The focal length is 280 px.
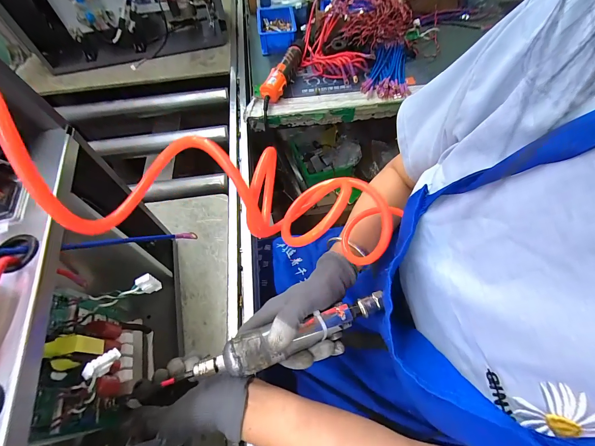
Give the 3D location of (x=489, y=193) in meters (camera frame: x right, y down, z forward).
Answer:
(0.132, -0.020, 0.191)

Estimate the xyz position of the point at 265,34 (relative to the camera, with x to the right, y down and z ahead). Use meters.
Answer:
(-0.082, -0.484, 0.710)

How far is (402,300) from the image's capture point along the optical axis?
0.978 ft

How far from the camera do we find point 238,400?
289mm

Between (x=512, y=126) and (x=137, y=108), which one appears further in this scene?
(x=137, y=108)

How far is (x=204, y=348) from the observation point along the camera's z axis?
39.4 cm

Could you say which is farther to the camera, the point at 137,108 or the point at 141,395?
the point at 137,108

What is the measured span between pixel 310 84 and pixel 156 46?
58.4cm

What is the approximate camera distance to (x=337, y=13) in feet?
2.231

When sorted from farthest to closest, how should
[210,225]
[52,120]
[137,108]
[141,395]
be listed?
1. [137,108]
2. [210,225]
3. [141,395]
4. [52,120]

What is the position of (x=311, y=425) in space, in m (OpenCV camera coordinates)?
(0.013, 0.199, 0.272)

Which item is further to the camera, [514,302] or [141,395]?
[141,395]

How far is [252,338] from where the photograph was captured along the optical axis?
29.4cm

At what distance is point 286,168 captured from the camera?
986 millimetres

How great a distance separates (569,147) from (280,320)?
0.248 meters

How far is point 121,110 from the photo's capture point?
0.741 meters

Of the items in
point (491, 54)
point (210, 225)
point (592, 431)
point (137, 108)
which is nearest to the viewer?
point (592, 431)

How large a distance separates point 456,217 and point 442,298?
6.8 cm

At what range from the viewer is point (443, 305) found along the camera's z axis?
23.2cm

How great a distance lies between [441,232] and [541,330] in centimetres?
9.3

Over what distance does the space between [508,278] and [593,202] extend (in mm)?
63

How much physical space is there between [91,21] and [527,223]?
1.041 m

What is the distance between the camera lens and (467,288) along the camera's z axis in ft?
0.672
